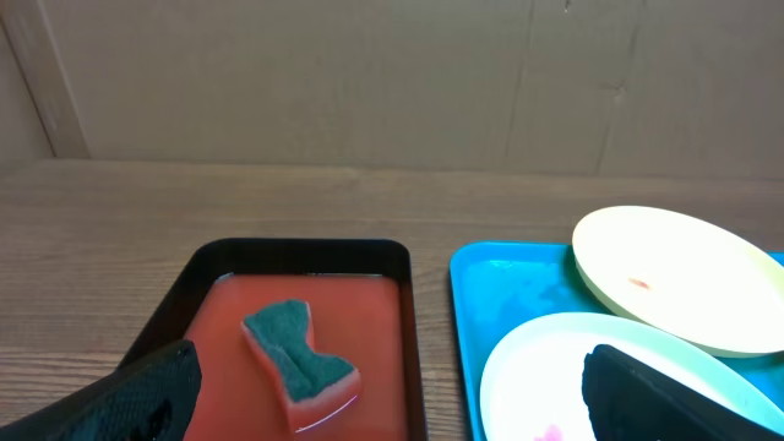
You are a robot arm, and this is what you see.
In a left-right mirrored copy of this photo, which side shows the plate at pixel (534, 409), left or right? left
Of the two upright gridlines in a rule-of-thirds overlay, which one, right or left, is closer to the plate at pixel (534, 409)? right
